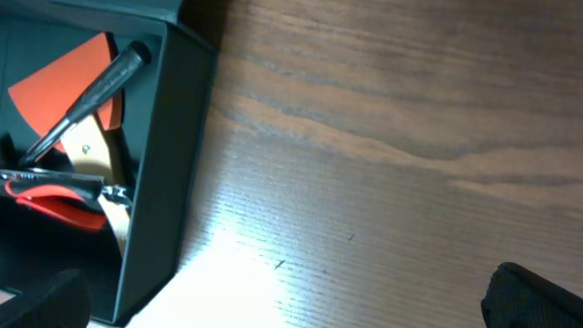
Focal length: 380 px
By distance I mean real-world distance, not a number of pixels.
- direct distance the spot at pixel (118, 75)–the spot at pixel (89, 220): 0.124 m
- more remote of the spot at pixel (118, 75) and the spot at pixel (89, 220): the spot at pixel (89, 220)
- farther of the spot at pixel (154, 154) and the spot at pixel (13, 181): the spot at pixel (13, 181)
- the spot at pixel (175, 314) depth from viewpoint: 0.300 m
- range to the spot at pixel (361, 92): 0.268 m
- sensor-to-spot at pixel (153, 313) distance: 0.302 m
